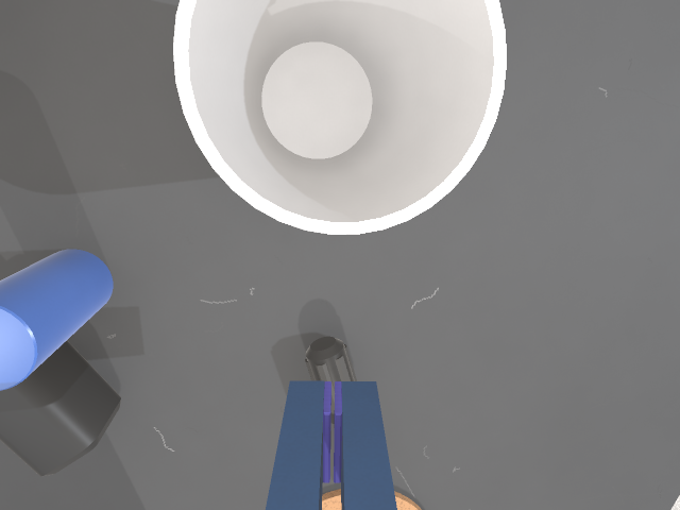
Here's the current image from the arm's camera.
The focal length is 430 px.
Prompt: How far does the camera sit from the cup at [340, 102]?
Response: I'd say 0.175m.

Prompt: How far does the camera sit from the cylinder at [47, 308]?
Response: I'd say 0.137m.

Prompt: How far does the camera sit from the spot at pixel [122, 44]?
Response: I'd say 0.163m.

Prompt: How far does the camera sit from the plug at [56, 411]?
Response: I'd say 0.162m.

Prompt: How far does the camera sit from the spot at pixel [557, 296]?
Response: I'd say 0.216m.

Prompt: How far does the camera sit from the spot at pixel [599, 81]?
Response: I'd say 0.190m.

